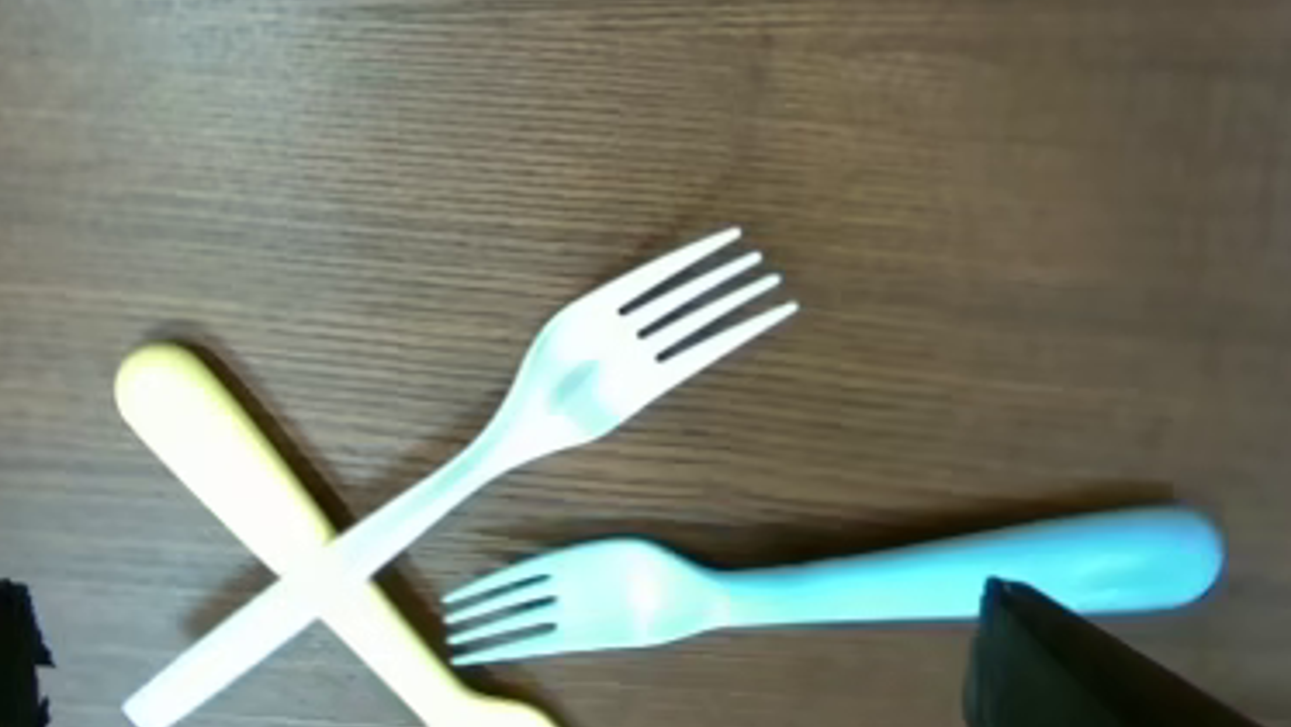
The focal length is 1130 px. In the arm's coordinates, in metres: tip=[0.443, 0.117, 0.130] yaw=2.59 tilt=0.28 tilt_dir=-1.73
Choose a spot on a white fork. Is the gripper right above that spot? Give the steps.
White fork: pixel (628, 340)
Spot straight below the gripper: (584, 267)
Error right in the image ≈ 0.010 m
Error up in the image ≈ -0.014 m
Image right, in the arm's axes = (cos(yaw), sin(yaw)) = (cos(2.59), sin(2.59)) = (-0.852, 0.524)
Image up, in the arm's axes = (-sin(yaw), cos(yaw)) = (-0.524, -0.852)
Move = error right * image right + error up * image up = 0.010 * (-0.852, 0.524) + (-0.014) * (-0.524, -0.852) = (-0.001, 0.017) m
New position = tip + move = (0.443, 0.117) + (-0.001, 0.017) = (0.442, 0.134) m
Distance to move = sqrt((-0.001)^2 + 0.017^2) = 0.017 m
Lined up (within 0.02 m)? 0.017 < 0.02, so yes
